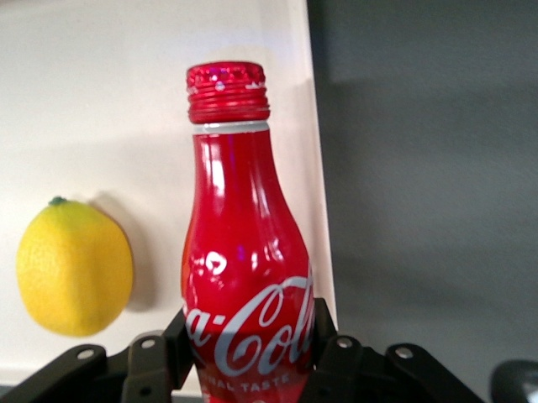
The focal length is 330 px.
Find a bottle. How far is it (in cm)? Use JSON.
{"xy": [244, 227], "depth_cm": 10.9}
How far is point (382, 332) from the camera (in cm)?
18.8
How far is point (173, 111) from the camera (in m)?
0.180
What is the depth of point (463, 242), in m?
0.167
